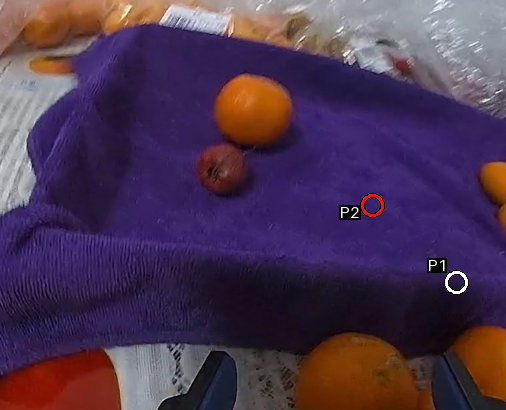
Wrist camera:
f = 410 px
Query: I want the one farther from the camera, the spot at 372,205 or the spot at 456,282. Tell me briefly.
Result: Probably the spot at 372,205.
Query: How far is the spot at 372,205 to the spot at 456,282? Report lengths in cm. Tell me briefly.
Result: About 8.5 cm.
